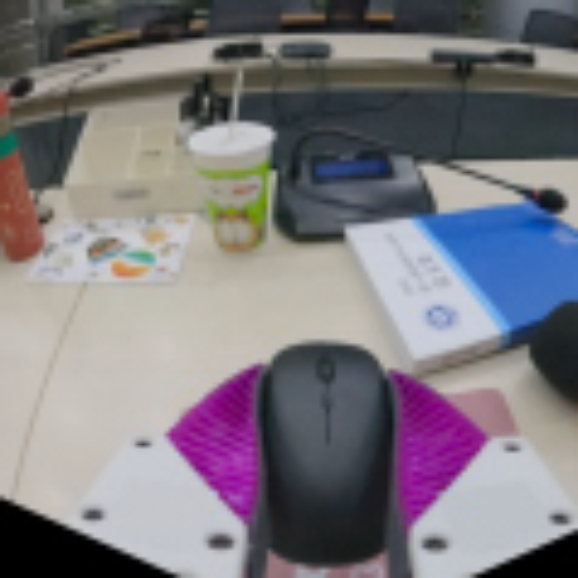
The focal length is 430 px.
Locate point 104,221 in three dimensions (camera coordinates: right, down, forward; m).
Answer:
(-0.264, -0.087, 0.560)

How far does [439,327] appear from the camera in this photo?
0.35 m

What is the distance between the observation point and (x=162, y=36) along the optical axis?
2267 millimetres

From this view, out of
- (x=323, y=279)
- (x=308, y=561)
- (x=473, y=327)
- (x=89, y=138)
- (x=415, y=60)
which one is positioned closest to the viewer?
(x=308, y=561)

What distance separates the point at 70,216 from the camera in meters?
0.58

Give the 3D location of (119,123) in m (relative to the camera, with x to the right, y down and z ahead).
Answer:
(-0.273, -0.246, 0.593)

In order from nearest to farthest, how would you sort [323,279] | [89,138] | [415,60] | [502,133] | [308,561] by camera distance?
[308,561], [323,279], [89,138], [415,60], [502,133]

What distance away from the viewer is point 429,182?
617mm

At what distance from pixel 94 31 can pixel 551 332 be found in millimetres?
5335

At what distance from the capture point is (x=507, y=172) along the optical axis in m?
0.64

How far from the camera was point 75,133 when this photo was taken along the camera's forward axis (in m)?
1.64

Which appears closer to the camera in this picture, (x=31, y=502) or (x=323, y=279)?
(x=31, y=502)

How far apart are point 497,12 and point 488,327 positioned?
4176mm

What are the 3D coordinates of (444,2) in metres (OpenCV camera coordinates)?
(1.115, -2.045, 2.418)

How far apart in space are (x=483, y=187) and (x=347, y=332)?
374 mm

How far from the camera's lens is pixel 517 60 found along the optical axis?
1.44 metres

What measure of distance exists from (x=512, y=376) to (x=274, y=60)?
1.42 metres

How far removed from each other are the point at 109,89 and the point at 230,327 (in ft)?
4.72

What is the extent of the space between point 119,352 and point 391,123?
259.6 cm

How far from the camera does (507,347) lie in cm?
35.4

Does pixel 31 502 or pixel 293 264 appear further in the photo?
pixel 293 264

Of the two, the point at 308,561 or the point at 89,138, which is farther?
the point at 89,138

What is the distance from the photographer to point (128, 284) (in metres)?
0.46
